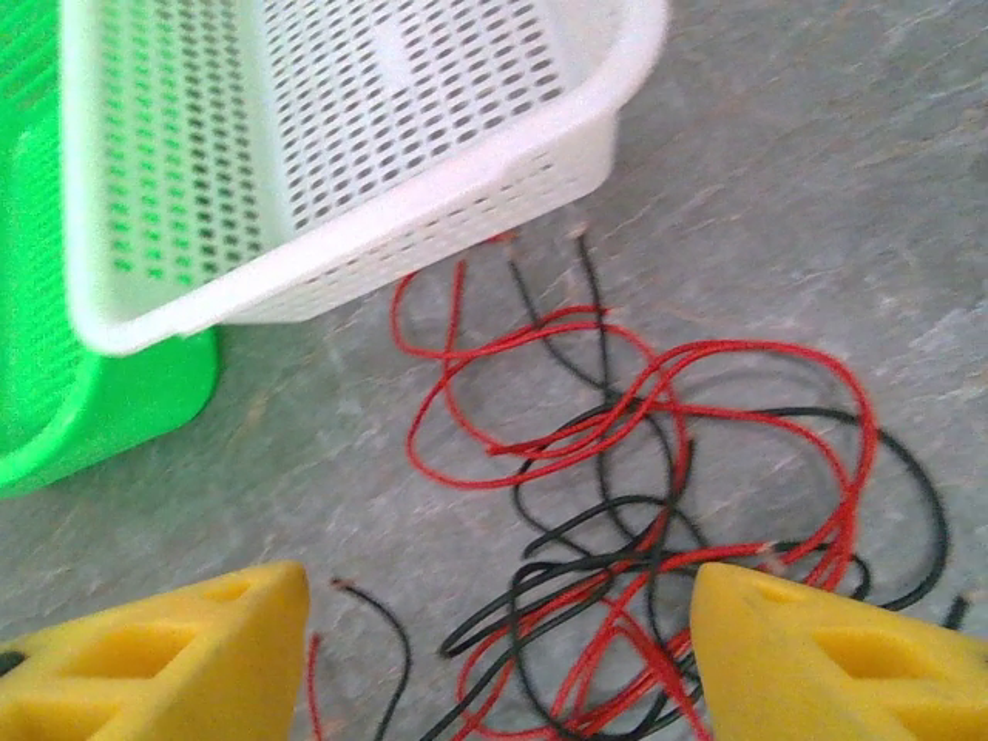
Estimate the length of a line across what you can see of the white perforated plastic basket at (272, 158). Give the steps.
True size ≈ 24.8 cm
Edge pixels: (65, 176), (605, 176)
Size in the image = 605 − 65 = 540 px
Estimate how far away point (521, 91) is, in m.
0.307
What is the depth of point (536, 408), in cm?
27.6
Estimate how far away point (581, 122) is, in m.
0.176
